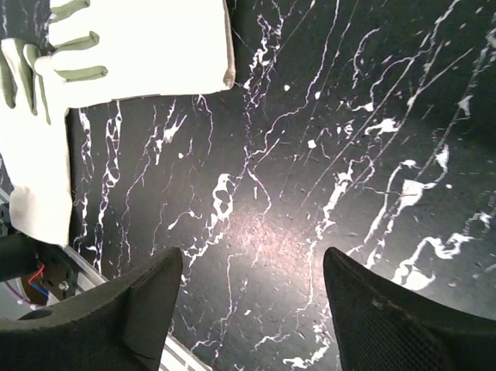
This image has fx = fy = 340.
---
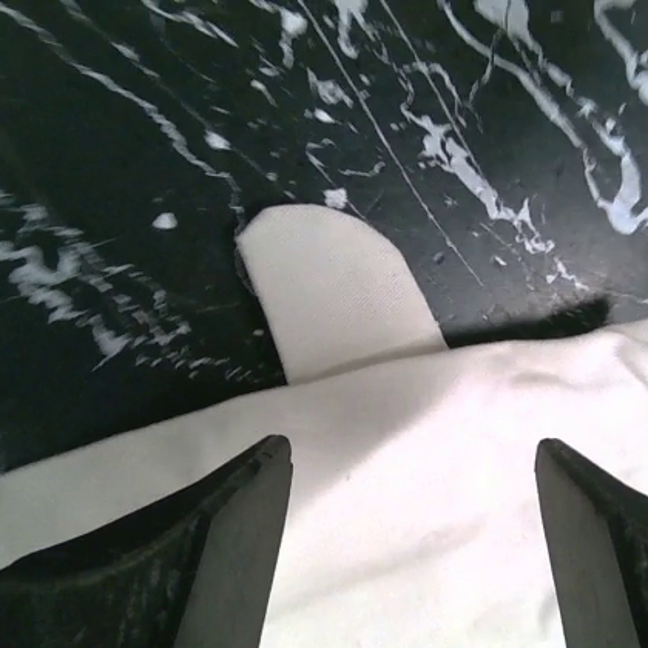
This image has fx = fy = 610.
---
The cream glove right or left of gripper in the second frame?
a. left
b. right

b.

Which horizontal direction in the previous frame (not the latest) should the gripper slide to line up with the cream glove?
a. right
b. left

b.

